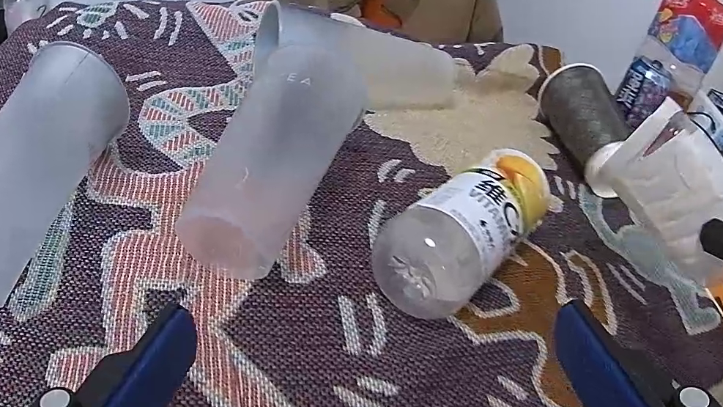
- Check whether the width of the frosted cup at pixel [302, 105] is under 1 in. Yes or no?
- No
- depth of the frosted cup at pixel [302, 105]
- Approximately 281 mm
